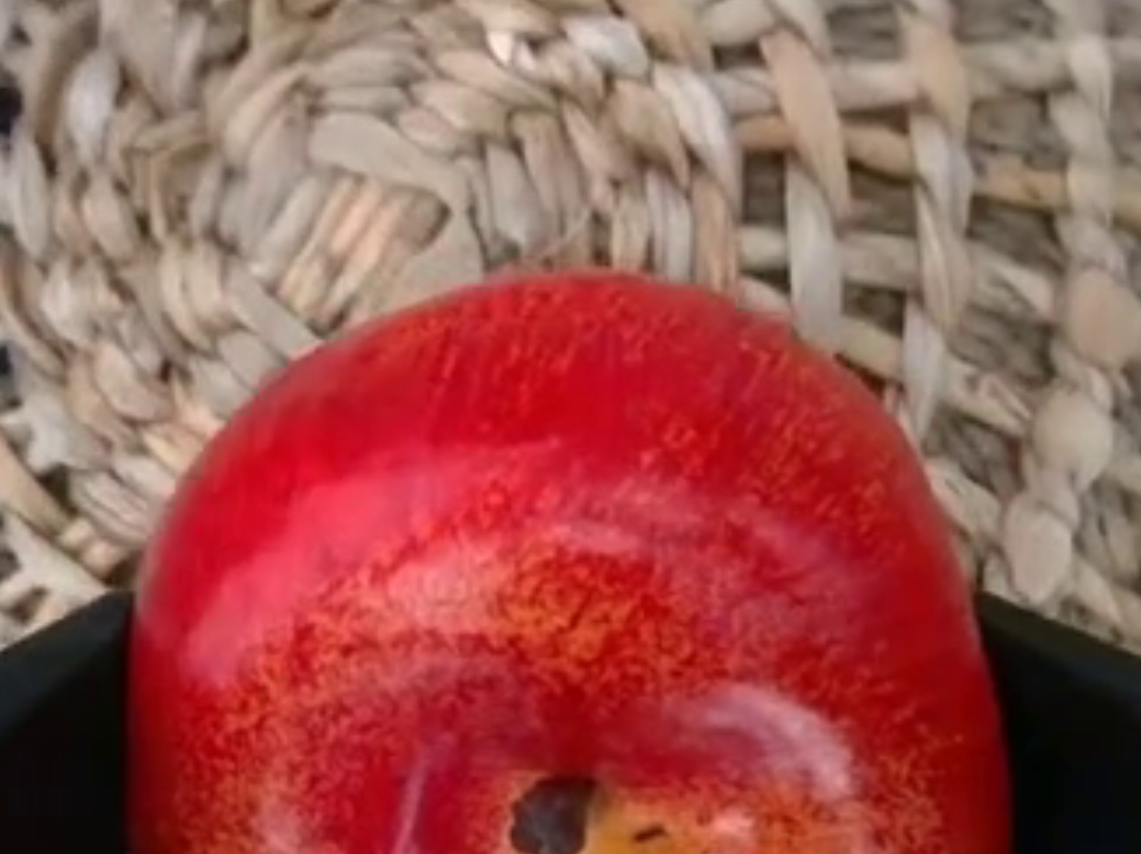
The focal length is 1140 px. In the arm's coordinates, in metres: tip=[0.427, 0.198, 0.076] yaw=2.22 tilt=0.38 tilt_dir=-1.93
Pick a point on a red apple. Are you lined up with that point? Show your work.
Red apple: at (558, 582)
Going straight down, the gripper lands at: (568, 645)
Error right in the image ≈ 0.003 m
Error up in the image ≈ 0.011 m
Image right, in the arm's axes = (cos(yaw), sin(yaw)) = (cos(2.22), sin(2.22)) = (-0.605, 0.797)
Image up, in the arm's axes = (-sin(yaw), cos(yaw)) = (-0.797, -0.605)
Move = error right * image right + error up * image up = 0.003 * (-0.605, 0.797) + 0.011 * (-0.797, -0.605) = (-0.011, -0.004) m
Goal = tip + move = (0.427, 0.198) + (-0.011, -0.004) = (0.416, 0.194) m
Distance to move = sqrt((-0.011)^2 + (-0.004)^2) = 0.012 m
Lined up (within 0.02 m)? 0.012 < 0.02, so yes
